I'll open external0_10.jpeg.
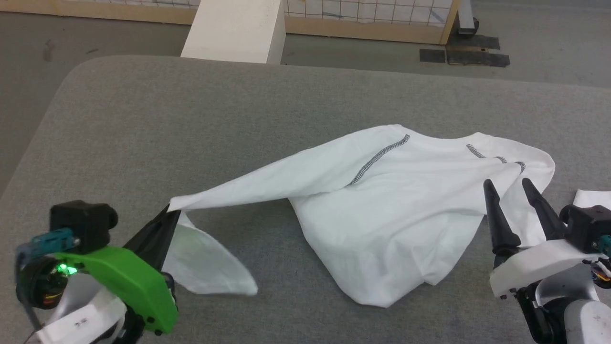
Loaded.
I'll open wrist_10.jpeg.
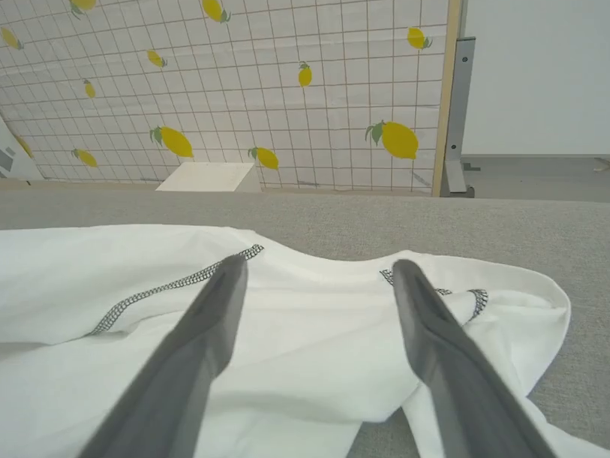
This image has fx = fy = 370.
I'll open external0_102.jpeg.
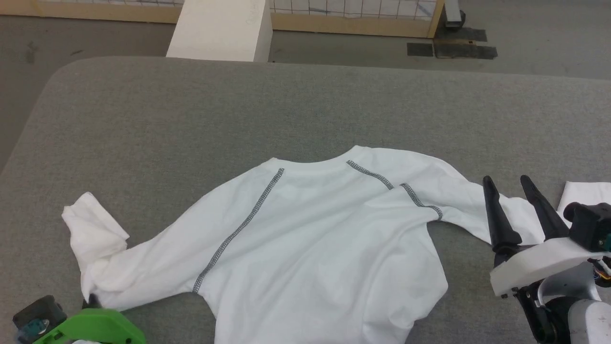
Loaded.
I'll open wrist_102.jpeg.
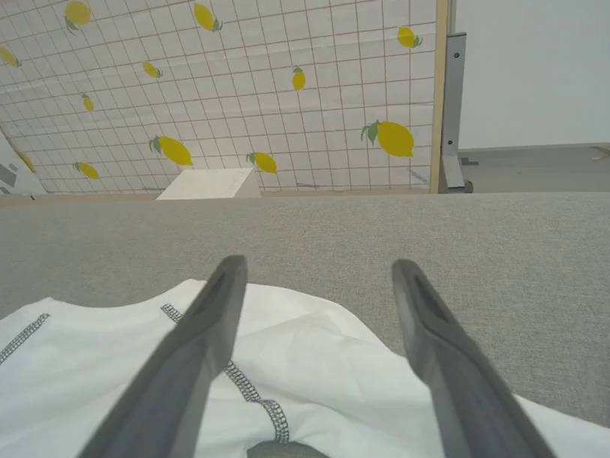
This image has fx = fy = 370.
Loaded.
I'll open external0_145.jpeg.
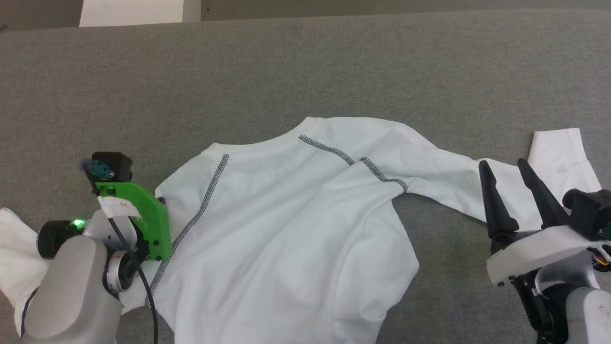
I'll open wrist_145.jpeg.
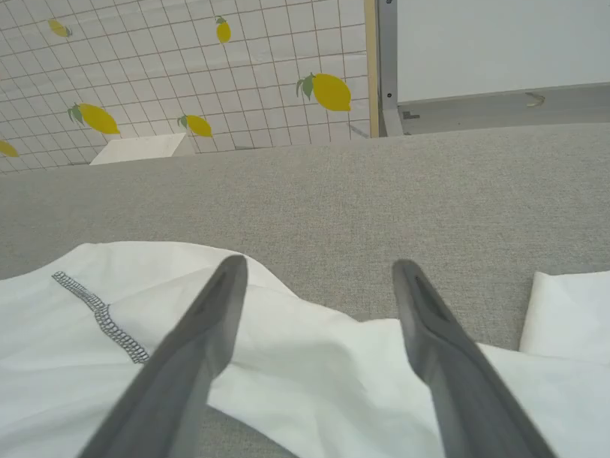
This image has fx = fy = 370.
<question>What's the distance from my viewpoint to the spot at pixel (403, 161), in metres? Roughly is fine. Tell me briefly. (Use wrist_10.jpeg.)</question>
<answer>Approximately 0.87 meters.</answer>
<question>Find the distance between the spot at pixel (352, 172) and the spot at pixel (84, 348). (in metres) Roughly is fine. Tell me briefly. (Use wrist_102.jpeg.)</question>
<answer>Best guess: 0.75 meters.</answer>
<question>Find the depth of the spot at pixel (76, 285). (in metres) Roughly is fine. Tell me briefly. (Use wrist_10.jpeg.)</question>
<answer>I'd say 0.23 meters.</answer>
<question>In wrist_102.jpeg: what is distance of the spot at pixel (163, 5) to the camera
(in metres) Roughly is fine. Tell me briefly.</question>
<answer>Roughly 0.79 meters.</answer>
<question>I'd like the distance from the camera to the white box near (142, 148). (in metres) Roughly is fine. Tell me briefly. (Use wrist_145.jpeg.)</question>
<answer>It's about 0.91 meters away.</answer>
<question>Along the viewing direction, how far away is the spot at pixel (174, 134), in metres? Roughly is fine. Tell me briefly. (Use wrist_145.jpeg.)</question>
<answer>That's 0.93 meters.</answer>
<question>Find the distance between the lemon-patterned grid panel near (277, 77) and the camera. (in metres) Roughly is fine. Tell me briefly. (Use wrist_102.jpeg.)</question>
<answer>0.83 meters or so.</answer>
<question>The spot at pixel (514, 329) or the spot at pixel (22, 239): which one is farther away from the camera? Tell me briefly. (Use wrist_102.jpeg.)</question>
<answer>Farther: the spot at pixel (22, 239)</answer>
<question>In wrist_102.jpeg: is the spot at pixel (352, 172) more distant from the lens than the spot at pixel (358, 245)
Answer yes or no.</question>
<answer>yes</answer>
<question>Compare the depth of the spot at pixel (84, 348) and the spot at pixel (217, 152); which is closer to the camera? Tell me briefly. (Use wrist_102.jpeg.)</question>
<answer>The spot at pixel (84, 348) is in front.</answer>
